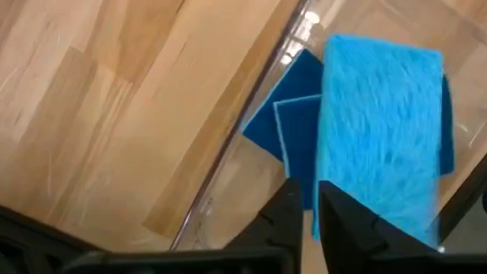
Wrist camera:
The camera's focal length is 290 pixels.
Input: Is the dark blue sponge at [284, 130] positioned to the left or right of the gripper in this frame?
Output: Looks like left.
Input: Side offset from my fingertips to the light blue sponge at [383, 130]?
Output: Best guess: 3.7 centimetres to the right.
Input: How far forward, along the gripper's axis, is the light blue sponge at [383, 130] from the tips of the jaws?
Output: Still 3.8 centimetres.
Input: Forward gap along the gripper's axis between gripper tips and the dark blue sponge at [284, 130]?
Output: 5.9 centimetres more.
